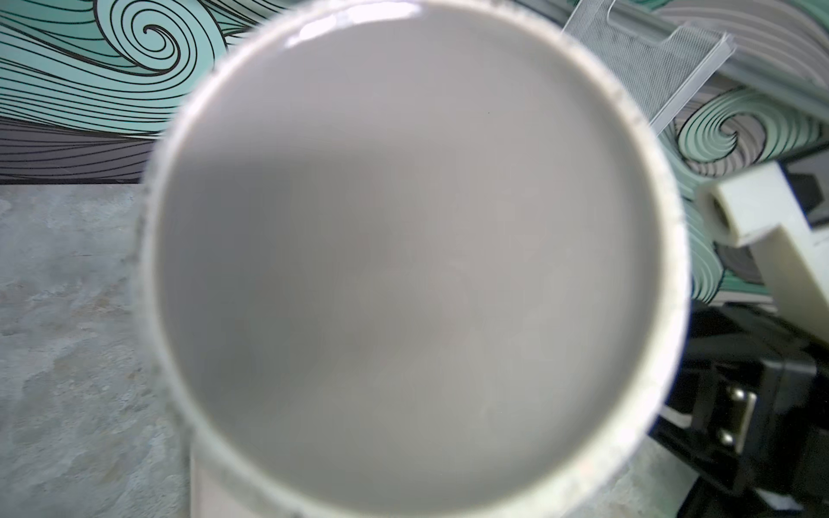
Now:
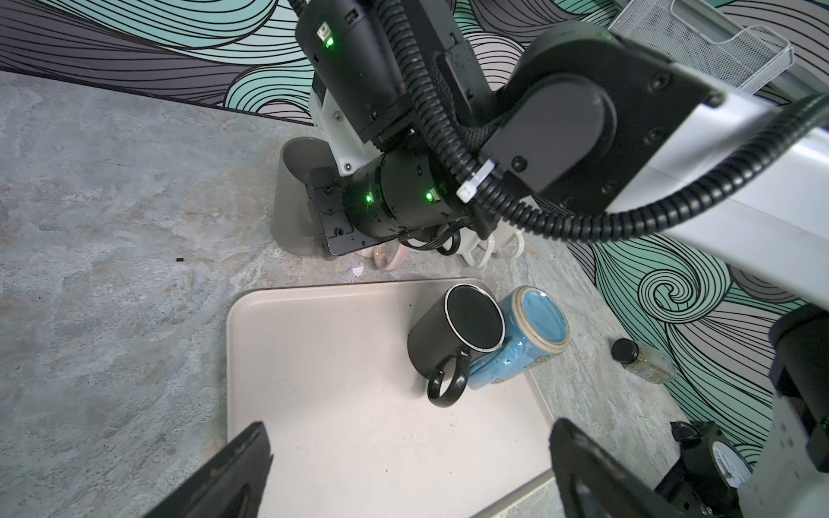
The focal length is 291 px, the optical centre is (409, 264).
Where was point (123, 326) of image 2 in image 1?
[84, 423]
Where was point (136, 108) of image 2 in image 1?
[104, 197]
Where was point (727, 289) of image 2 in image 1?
[721, 276]
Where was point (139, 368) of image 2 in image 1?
[99, 466]
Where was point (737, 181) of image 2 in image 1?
moved
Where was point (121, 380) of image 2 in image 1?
[80, 482]
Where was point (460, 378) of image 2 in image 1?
hidden
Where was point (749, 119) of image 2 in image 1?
moved
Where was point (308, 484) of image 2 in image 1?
out of view
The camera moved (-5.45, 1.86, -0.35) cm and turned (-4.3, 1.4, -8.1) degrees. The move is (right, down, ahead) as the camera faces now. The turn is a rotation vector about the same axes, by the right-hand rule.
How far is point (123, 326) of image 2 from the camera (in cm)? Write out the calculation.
Same point in image 1: (84, 423)
Lens distortion: small, but non-square pixels can throw off triangulation
Depth ≈ 26.8 cm
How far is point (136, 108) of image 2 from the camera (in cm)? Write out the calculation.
Same point in image 1: (104, 197)
Lens distortion: small, but non-square pixels can throw off triangulation
Depth ≈ 40.8 cm
